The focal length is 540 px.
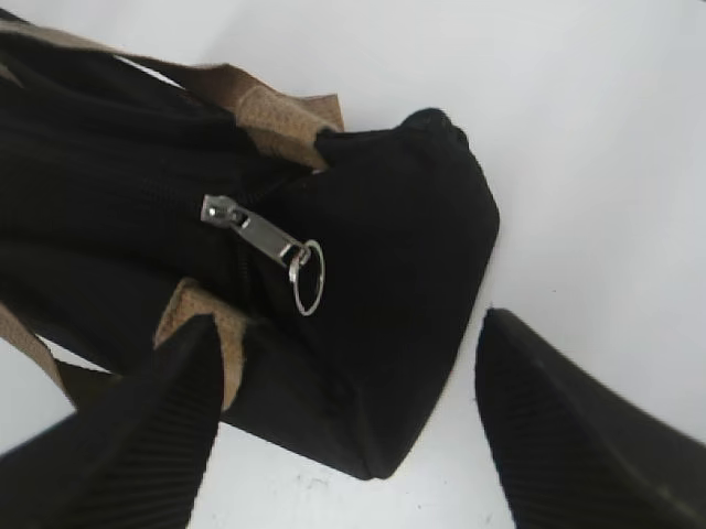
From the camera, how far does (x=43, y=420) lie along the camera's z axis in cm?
35.3

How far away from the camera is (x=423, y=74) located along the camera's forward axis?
34.1cm

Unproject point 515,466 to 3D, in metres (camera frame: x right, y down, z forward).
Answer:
(0.029, 0.041, 0.100)

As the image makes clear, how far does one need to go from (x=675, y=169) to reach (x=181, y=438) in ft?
0.982

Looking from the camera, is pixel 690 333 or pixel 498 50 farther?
pixel 498 50

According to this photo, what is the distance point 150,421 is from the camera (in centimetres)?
8.2

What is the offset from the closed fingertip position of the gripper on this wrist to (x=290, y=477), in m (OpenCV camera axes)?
(-0.036, 0.109, 0.192)

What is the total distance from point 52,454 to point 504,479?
3.12 inches

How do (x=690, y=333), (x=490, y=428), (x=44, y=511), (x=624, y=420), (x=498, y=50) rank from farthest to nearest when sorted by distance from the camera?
(x=498, y=50) > (x=690, y=333) > (x=490, y=428) > (x=624, y=420) > (x=44, y=511)

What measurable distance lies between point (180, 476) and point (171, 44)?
35.7 cm

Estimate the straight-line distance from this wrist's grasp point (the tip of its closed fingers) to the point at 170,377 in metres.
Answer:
0.043

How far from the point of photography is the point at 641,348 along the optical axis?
287 millimetres

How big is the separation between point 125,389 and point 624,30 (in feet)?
1.104

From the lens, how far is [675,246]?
0.293 meters

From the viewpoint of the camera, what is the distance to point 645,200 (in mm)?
300

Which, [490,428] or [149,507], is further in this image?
[490,428]

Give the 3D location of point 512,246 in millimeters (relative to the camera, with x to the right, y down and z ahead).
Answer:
(90, 1, 311)

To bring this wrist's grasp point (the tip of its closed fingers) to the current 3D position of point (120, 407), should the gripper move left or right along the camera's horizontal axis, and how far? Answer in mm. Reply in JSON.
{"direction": "left", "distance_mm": 34}

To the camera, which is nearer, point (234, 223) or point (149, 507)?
point (149, 507)

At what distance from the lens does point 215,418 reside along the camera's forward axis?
0.116 m

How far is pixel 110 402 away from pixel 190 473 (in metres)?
0.026

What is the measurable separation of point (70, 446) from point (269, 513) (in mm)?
272

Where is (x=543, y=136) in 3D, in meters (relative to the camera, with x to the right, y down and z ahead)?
(0.110, -0.064, 0.318)

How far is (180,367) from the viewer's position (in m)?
0.094

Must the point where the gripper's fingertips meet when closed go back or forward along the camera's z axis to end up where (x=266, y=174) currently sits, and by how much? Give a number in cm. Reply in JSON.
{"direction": "forward", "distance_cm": 6.8}

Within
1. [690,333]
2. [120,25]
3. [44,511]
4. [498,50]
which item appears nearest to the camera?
[44,511]

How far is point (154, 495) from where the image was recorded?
0.274ft
